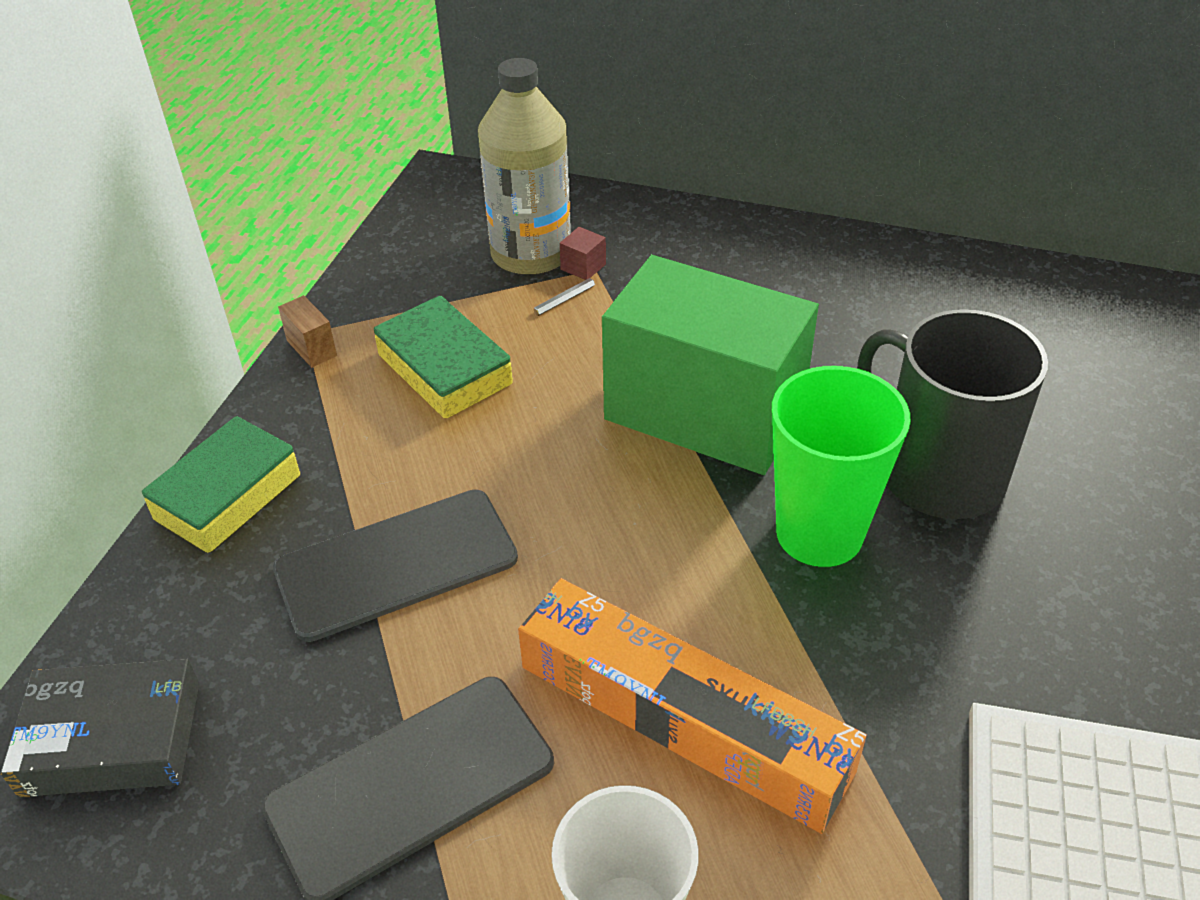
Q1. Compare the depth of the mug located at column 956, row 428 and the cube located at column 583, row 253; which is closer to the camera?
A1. the mug

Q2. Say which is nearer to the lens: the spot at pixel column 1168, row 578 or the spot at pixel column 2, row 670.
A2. the spot at pixel column 1168, row 578

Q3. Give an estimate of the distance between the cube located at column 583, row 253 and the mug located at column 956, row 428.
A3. about 362 mm

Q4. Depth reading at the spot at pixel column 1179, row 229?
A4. about 1077 mm

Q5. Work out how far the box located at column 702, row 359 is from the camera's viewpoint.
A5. about 798 mm

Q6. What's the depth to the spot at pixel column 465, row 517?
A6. about 812 mm

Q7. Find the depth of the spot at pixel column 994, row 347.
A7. about 806 mm

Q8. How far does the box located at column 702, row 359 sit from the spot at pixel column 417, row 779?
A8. about 324 mm

